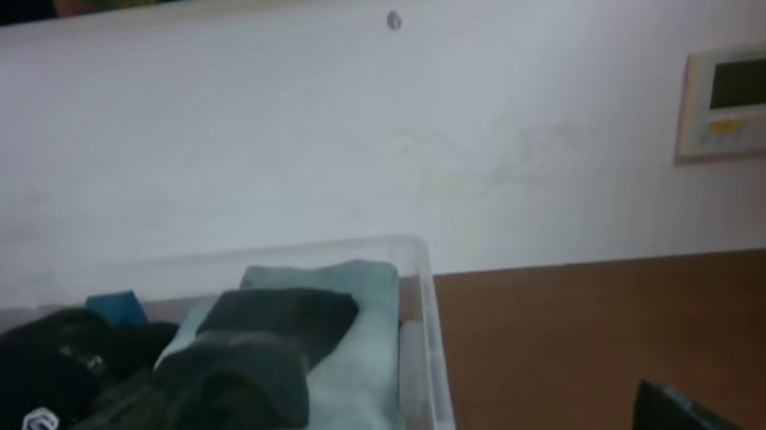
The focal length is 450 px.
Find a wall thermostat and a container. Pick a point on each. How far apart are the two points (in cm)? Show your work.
Wall thermostat: at (745, 81), depth: about 52.0 cm
Container: at (175, 282), depth: about 44.1 cm
Difference in the image plane: about 66.7 cm
Depth difference = 52.0 - 44.1 = 7.9 cm
Straight-line distance = sqrt(difference in the image plane^2 + depth difference^2) = sqrt(66.7^2 + 7.9^2) = 67.2 cm
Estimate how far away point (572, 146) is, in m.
0.57
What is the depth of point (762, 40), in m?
0.51
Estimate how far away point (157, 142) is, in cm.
60.4
